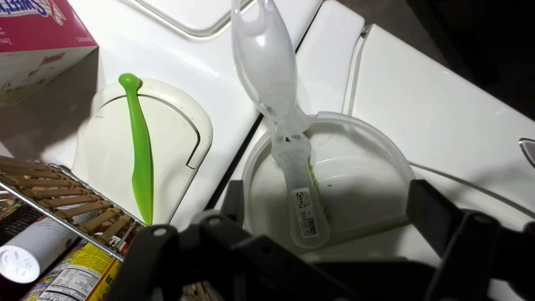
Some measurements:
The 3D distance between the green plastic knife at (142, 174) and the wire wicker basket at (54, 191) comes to 3.1 inches.
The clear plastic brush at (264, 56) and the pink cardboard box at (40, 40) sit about 7.1 inches from each other.
